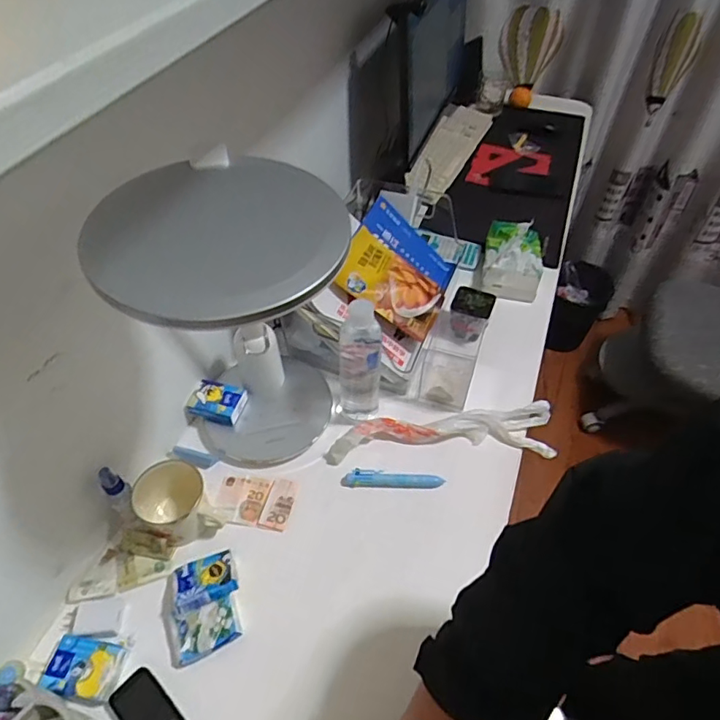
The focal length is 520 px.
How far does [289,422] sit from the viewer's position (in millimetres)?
791

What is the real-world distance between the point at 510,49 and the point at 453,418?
1391mm

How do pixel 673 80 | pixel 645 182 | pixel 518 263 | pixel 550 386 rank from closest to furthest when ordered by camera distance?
pixel 518 263, pixel 673 80, pixel 645 182, pixel 550 386

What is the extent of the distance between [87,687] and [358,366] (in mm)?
500

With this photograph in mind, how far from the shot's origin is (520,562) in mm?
393

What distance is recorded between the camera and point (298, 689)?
579 millimetres

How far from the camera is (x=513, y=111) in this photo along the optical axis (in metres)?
1.492

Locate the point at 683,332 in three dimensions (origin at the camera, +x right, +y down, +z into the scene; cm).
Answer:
(91.6, -7.8, 148.3)

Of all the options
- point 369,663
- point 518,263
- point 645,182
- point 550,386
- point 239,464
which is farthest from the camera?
point 550,386

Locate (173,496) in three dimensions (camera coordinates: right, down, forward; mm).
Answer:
(-263, 192, 738)

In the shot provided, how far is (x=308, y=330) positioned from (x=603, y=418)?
4.256 feet

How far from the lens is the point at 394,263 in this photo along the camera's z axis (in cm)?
89.3

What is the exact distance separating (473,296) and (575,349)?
1312 millimetres

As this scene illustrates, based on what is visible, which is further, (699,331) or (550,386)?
(550,386)

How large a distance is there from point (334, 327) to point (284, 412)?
15.2 cm

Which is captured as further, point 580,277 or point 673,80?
point 580,277

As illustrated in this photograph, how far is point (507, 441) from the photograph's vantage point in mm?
790

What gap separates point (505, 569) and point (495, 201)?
111.4cm

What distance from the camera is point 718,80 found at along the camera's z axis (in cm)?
143.5

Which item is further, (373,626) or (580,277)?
(580,277)

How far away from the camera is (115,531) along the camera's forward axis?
693mm

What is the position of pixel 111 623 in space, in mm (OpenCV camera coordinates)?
(-296, 314, 621)

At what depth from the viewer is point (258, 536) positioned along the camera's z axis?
2.279 ft
